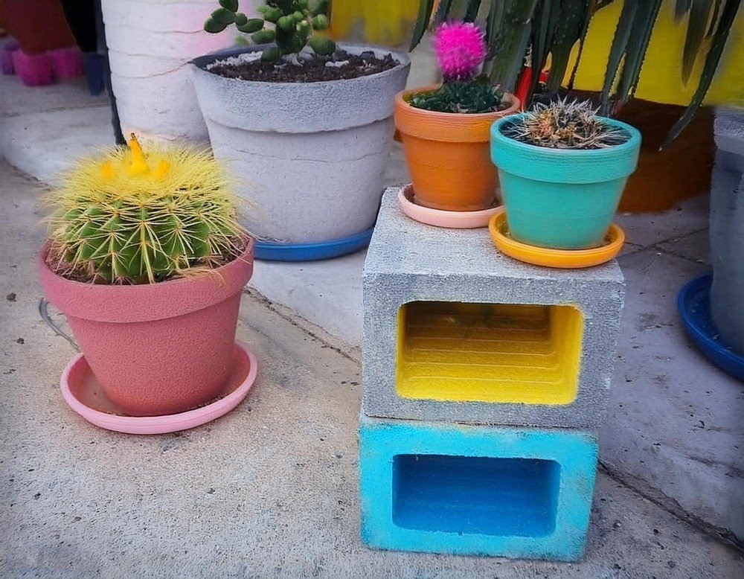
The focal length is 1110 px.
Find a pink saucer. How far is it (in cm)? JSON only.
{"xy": [119, 422], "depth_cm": 103.6}
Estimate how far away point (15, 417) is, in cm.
107.7
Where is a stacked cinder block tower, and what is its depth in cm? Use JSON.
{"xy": [481, 394], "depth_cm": 88.4}
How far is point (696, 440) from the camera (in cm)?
100.7
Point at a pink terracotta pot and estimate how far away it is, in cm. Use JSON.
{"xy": [155, 335], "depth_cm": 100.1}
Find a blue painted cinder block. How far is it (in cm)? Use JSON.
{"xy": [475, 488], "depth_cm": 97.3}
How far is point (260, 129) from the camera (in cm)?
123.4
